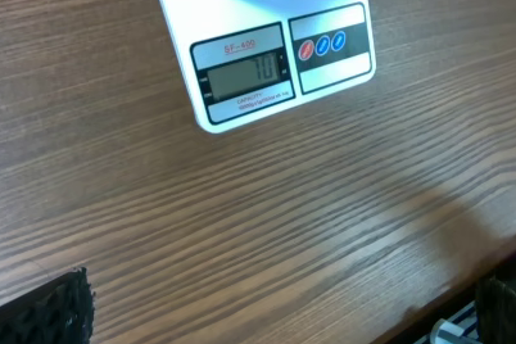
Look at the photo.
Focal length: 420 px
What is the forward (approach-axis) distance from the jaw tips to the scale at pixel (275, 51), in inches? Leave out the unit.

8.7

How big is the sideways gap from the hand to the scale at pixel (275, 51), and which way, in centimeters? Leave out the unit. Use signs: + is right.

-1.3

